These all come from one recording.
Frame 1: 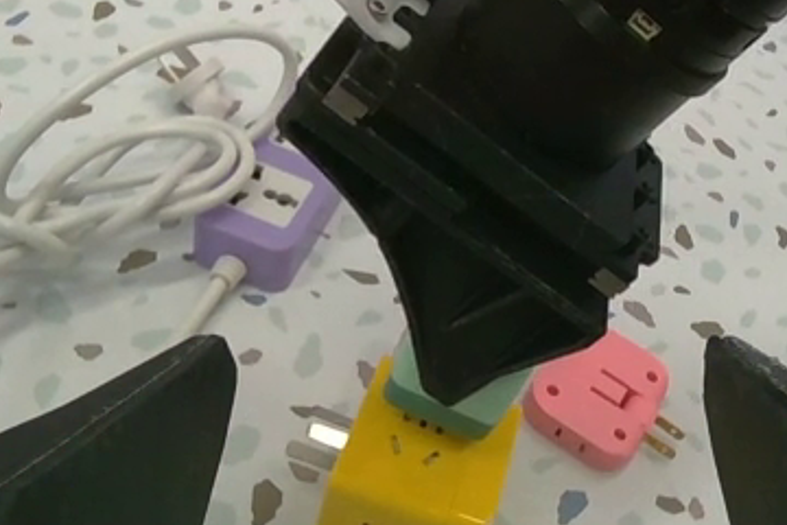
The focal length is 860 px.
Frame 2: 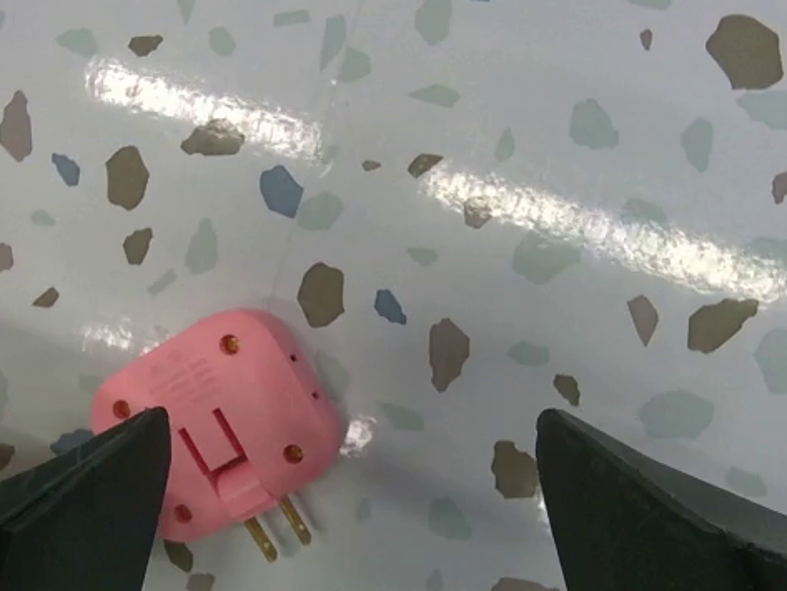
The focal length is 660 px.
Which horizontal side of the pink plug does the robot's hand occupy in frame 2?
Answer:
Right.
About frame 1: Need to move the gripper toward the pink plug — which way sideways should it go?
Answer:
Right.
